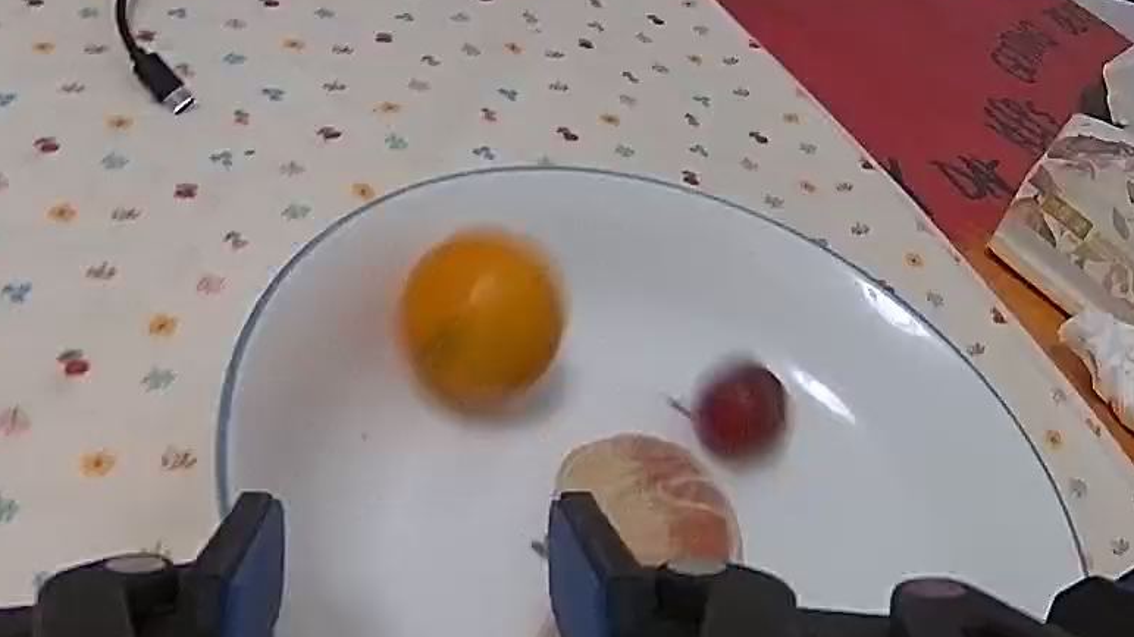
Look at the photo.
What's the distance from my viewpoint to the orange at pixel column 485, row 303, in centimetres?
24.3

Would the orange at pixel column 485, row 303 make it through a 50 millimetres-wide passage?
yep

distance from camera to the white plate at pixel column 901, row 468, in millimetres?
266

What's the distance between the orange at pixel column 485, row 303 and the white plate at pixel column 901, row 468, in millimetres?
123

